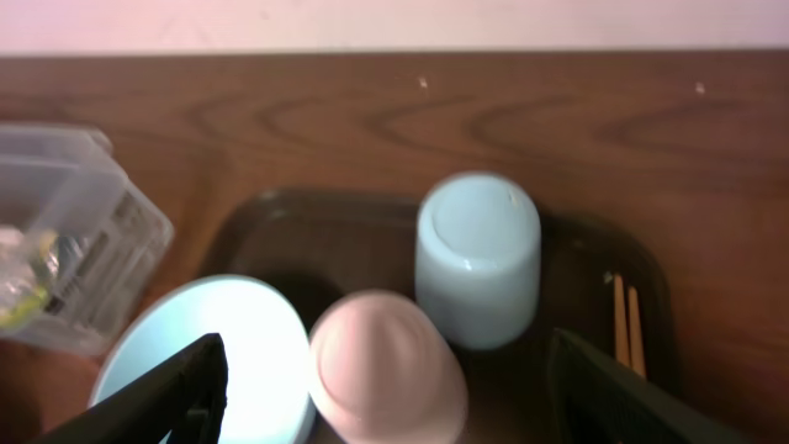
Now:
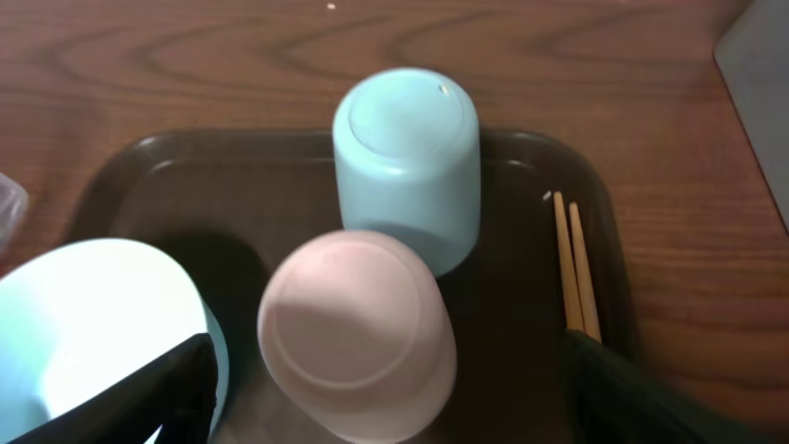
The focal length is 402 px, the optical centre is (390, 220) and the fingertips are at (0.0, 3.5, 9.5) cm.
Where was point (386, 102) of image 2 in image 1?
[464, 208]
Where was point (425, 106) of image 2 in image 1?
[496, 214]
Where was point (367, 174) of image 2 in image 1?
[443, 264]
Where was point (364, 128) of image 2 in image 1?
[444, 227]
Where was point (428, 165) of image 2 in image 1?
[493, 264]
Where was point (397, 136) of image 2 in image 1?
[471, 237]
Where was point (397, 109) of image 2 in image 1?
[472, 214]
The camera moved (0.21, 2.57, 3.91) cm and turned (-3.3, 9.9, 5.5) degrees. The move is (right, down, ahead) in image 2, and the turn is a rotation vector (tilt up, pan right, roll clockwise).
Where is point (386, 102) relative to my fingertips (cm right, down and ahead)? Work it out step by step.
Same point in image 1: (464, 208)
Lens distortion: small
With the camera's turn undone = (464, 208) rotated by (3.3, -9.9, -5.5) degrees = (391, 181)
Disparity in y = 181 - 102 = 79 px
Pixels from centre = 181 - 220 = -39 px
Depth = (focal length * move down - pixels from centre * move ahead) / disparity = (402 * 2.57 - (-39) * 3.91) / 79 = (1033.14 - (-152.49)) / 79 = 1185.63 / 79 = 15.0 cm
Right of the camera = (x - centre x) * depth / focal length = (386 - 390) * 15.0 / 402 = -0.1 cm
Down from the camera = (y - centre y) * depth / focal length = (102 - 220) * 15.0 / 402 = -4.4 cm
Offset = (right, down, depth) - fingertips = (-0.1, -4.4, 15.0) - (0.0, 3.5, 9.5) = (-0.1, -7.9, 5.5) cm
Between the fingers? no
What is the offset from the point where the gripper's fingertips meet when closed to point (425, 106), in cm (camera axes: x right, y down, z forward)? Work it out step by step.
Same point in image 1: (496, 214)
Lens distortion: small
With the camera's turn undone = (496, 214) rotated by (3.3, -9.9, -5.5) degrees = (422, 185)
Disparity in y = 185 - 106 = 79 px
Pixels from centre = 185 - 220 = -35 px
Depth = (focal length * move down - pixels from centre * move ahead) / disparity = (402 * 2.57 - (-35) * 3.91) / 79 = (1033.14 - (-136.85)) / 79 = 1169.99 / 79 = 14.8 cm
Right of the camera = (x - centre x) * depth / focal length = (425 - 390) * 14.8 / 402 = 1.3 cm
Down from the camera = (y - centre y) * depth / focal length = (106 - 220) * 14.8 / 402 = -4.2 cm
Offset = (right, down, depth) - fingertips = (1.3, -4.2, 14.8) - (0.0, 3.5, 9.5) = (1.3, -7.7, 5.3) cm
Between the fingers? no
